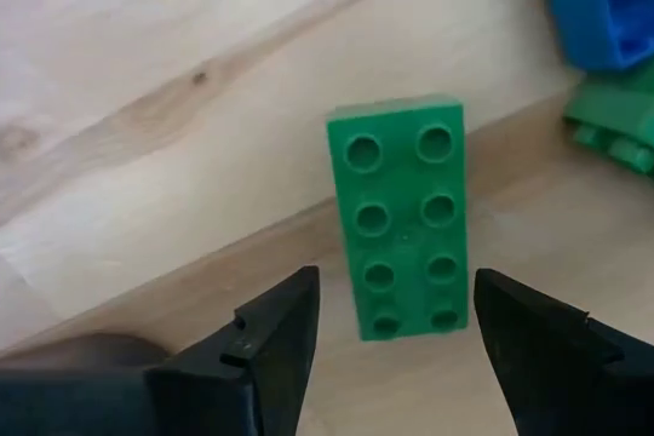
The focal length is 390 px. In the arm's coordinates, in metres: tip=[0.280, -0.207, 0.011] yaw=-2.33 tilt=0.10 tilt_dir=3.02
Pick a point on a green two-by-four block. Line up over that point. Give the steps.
Green two-by-four block: pixel (399, 212)
Spot straight below the gripper: (394, 290)
Gap right in the picture ≈ 0.001 m
Gap up in the picture ≈ 0.024 m
Picture right, in the arm's axes = (cos(yaw), sin(yaw)) = (cos(-2.33), sin(-2.33)) = (-0.688, -0.725)
Picture up, in the arm's axes = (-sin(yaw), cos(yaw)) = (0.725, -0.688)
Move = gap right * picture right + gap up * picture up = 0.001 * (-0.688, -0.725) + 0.024 * (0.725, -0.688) = (0.017, -0.017) m
Target = tip + move = (0.280, -0.207) + (0.017, -0.017) = (0.297, -0.224) m
Length of the move = sqrt(0.017^2 + (-0.017)^2) = 0.024 m
Lined up to begin with (within 0.02 m)? 0.024 >= 0.02, so no
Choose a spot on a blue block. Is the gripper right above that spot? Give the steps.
Blue block: pixel (627, 28)
Spot straight below the gripper: (394, 290)
Gap right in the picture ≈ 0.047 m
Gap up in the picture ≈ 0.065 m
Picture right, in the arm's axes = (cos(yaw), sin(yaw)) = (cos(-2.33), sin(-2.33)) = (-0.688, -0.725)
Picture up, in the arm's axes = (-sin(yaw), cos(yaw)) = (0.725, -0.688)
Move = gap right * picture right + gap up * picture up = 0.047 * (-0.688, -0.725) + 0.065 * (0.725, -0.688) = (0.015, -0.079) m
Target = tip + move = (0.280, -0.207) + (0.015, -0.079) = (0.295, -0.286) m
Length of the move = sqrt(0.015^2 + (-0.079)^2) = 0.080 m
Lined up (within 0.02 m)? 0.080 >= 0.02, so no
